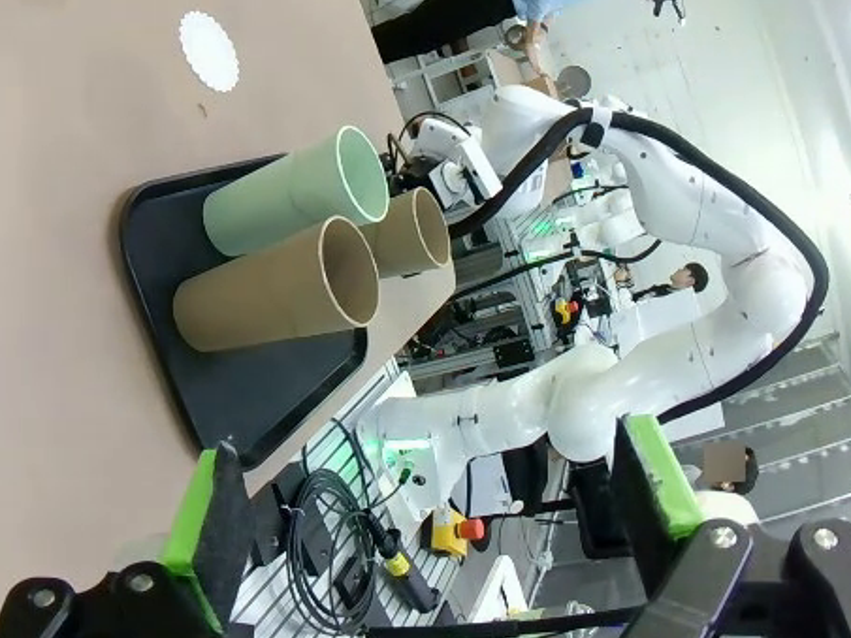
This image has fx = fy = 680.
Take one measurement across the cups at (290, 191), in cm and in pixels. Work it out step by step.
Actual span ≈ 17.5 cm
Endpoints: (203, 213), (383, 168)
Apparent span = sqrt((383 - 203)^2 + (213 - 168)^2) = 186 px
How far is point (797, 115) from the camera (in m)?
4.840
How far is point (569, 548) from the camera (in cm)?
419.3
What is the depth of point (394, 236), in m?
0.686
